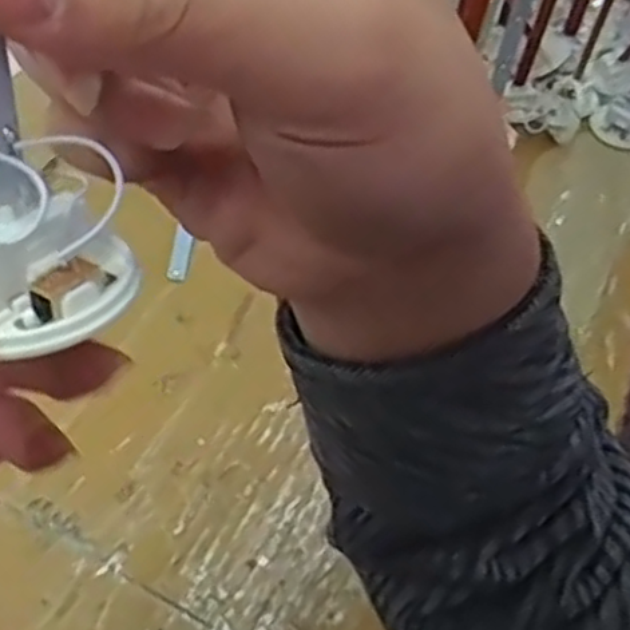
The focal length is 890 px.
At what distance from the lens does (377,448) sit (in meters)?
0.228

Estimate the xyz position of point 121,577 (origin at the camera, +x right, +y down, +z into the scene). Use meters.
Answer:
(-0.085, 0.113, 0.390)

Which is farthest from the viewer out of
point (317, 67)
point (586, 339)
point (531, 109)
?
point (531, 109)

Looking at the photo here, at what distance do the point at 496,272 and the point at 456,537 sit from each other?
0.278 ft

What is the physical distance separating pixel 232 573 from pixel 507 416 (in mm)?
215

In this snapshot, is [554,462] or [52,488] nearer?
[554,462]

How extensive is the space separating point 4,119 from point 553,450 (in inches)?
6.57

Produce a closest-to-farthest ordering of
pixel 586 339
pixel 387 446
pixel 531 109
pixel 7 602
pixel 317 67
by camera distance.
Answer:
pixel 317 67 < pixel 387 446 < pixel 7 602 < pixel 586 339 < pixel 531 109

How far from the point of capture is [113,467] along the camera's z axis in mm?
418

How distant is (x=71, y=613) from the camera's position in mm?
377

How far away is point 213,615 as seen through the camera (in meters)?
0.387

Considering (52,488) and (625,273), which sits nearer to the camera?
(52,488)

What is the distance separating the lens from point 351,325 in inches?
7.99

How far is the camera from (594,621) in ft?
0.920

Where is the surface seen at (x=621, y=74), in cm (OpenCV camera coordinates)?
(20.2, -16.2, 61.2)

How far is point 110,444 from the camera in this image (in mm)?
424

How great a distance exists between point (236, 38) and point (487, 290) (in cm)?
9.2

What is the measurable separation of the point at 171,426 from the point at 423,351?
0.251m

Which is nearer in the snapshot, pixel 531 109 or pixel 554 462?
pixel 554 462

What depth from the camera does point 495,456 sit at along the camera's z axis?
229mm

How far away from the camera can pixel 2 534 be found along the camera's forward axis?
394 millimetres

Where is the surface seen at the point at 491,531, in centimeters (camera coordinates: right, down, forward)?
(4.5, 5.6, 24.8)

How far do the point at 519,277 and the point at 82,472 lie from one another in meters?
0.274
